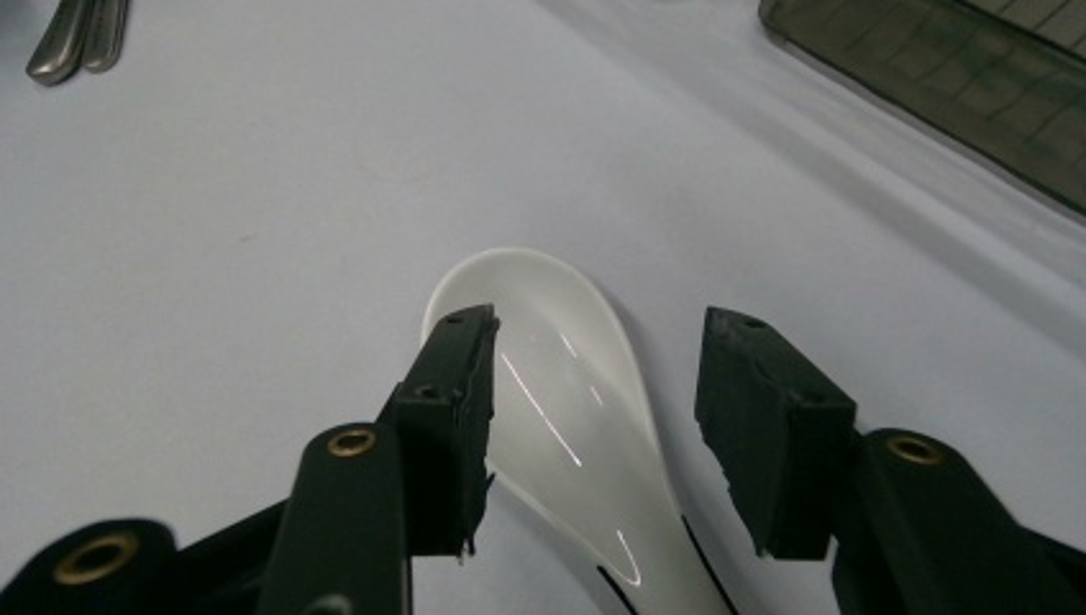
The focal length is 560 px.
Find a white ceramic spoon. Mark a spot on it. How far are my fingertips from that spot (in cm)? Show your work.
Where the fingertips would meet: pixel (586, 340), depth ≈ 11.2 cm
White ceramic spoon: pixel (575, 457), depth ≈ 10.4 cm
Forward = object depth − fingertip depth = 10.4 − 11.2 = -0.8 cm
Right of the fingertips ≈ -0.3 cm
Down from the fingertips ≈ 2.1 cm
Distance = √(forward² + right² + down²) = √((-0.8)² + (-0.3)² + 2.1²) = 2.3 cm
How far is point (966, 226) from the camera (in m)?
0.132
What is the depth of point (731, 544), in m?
0.110
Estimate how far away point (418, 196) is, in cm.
16.2
